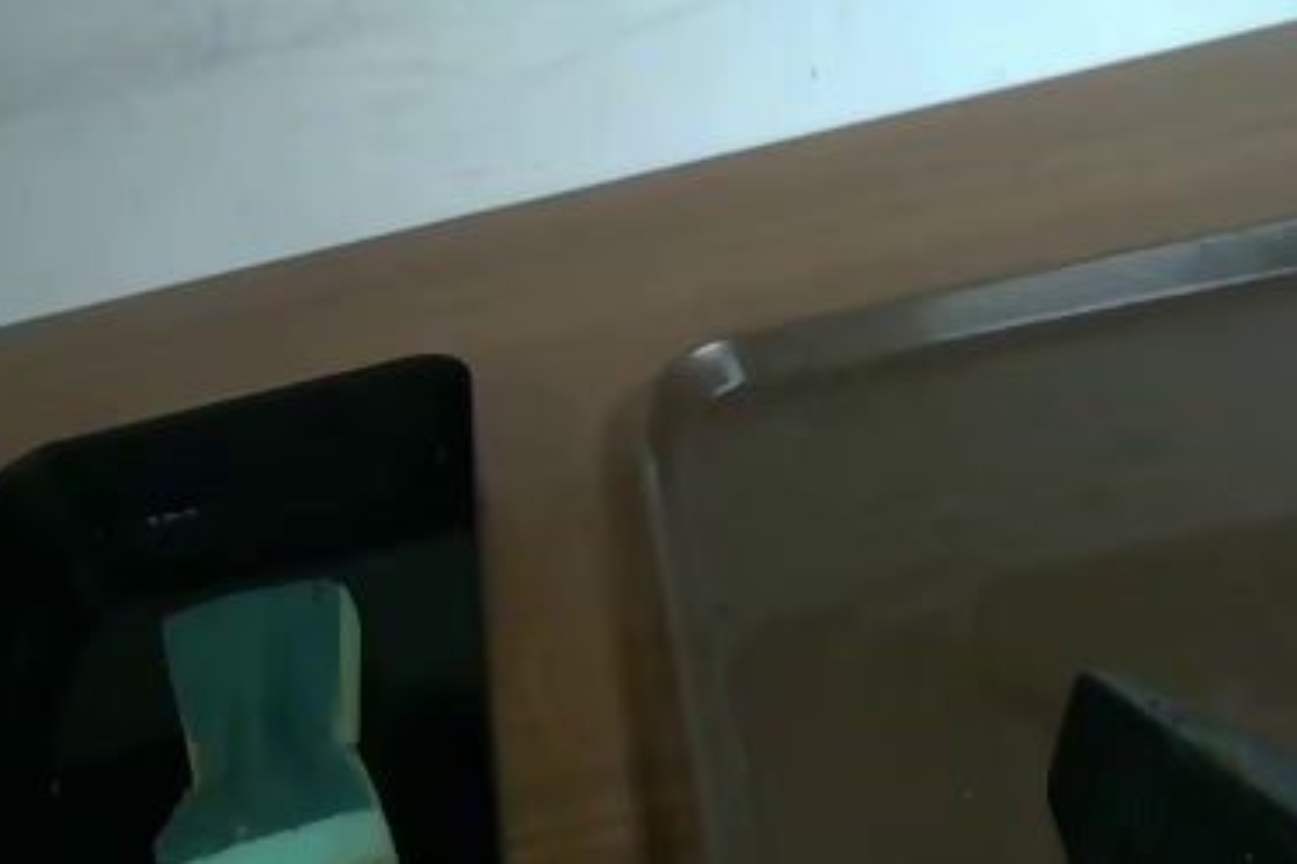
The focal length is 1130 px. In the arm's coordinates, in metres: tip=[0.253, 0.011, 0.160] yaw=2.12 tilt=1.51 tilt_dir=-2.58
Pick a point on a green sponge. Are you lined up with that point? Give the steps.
Green sponge: at (272, 848)
Spot straight below the gripper: below the picture
Gap right in the picture ≈ -0.090 m
Gap up in the picture ≈ 0.104 m
Picture right, in the arm's axes = (cos(yaw), sin(yaw)) = (cos(2.12), sin(2.12)) = (-0.522, 0.853)
Picture up, in the arm's axes = (-sin(yaw), cos(yaw)) = (-0.853, -0.522)
Move = gap right × picture right + gap up × picture up = -0.090 × (-0.522, 0.853) + 0.104 × (-0.853, -0.522) = (-0.042, -0.131) m
New position = tip + move = (0.253, 0.011) + (-0.042, -0.131) = (0.211, -0.120) m
Length of the move = √((-0.042)² + (-0.131)²) = 0.138 m
Lined up (within 0.02 m)? 0.138 ≥ 0.02, so no
